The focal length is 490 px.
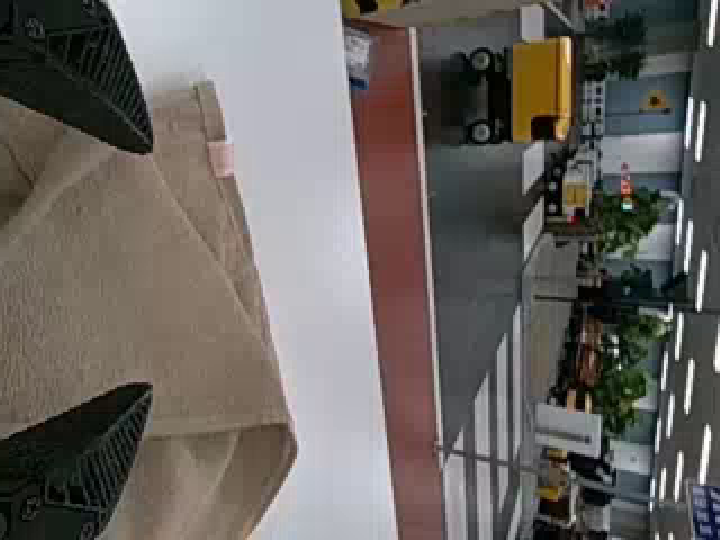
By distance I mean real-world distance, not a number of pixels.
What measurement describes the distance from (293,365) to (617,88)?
15560 mm

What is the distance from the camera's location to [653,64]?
42.408 ft

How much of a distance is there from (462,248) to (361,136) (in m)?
1.94

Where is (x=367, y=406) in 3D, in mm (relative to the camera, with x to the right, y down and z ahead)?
(10, 181, 649)

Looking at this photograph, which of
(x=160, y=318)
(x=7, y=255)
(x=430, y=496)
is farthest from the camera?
(x=430, y=496)

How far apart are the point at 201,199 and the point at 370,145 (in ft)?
7.06

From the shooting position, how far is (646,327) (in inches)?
504.33

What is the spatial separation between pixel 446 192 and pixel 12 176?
347.9 centimetres

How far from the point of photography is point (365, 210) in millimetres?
2414

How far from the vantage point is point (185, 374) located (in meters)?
0.30

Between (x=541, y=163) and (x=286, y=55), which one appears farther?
(x=541, y=163)

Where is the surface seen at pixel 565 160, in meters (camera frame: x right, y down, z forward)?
(4.263, -2.269, 10.232)

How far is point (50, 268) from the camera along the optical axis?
0.821 ft

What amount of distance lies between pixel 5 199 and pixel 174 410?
0.15m

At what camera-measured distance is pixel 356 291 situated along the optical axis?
0.60 meters

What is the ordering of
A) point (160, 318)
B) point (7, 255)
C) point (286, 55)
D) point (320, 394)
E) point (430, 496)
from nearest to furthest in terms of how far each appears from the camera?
point (7, 255) → point (160, 318) → point (286, 55) → point (320, 394) → point (430, 496)

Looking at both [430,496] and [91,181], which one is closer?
[91,181]

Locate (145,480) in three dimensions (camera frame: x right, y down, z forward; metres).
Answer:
(-0.128, 0.125, 0.283)

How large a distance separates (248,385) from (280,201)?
20.1 centimetres

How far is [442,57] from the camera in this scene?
337.3cm

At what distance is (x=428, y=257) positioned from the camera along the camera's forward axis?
10.858 feet

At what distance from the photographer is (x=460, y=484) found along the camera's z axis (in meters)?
4.39

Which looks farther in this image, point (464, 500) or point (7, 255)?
point (464, 500)
